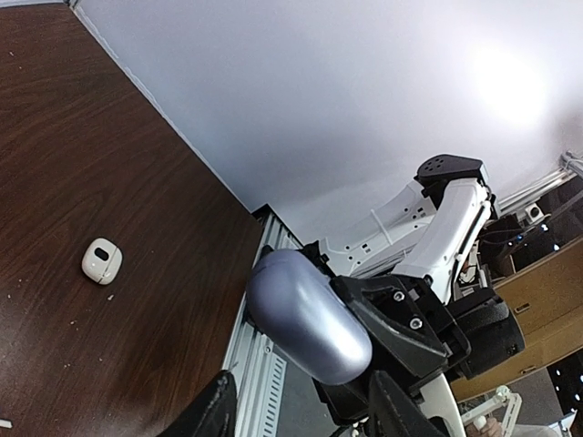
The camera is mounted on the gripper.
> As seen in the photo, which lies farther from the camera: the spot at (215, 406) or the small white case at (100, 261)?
Farther: the small white case at (100, 261)
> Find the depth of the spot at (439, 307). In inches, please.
Close to 6.9 inches.
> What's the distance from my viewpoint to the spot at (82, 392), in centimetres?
Close to 22.5 centimetres.
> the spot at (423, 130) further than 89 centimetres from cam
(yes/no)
No
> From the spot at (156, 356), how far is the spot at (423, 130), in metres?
I'd say 0.623 metres.
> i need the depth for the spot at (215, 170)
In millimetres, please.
675 millimetres.
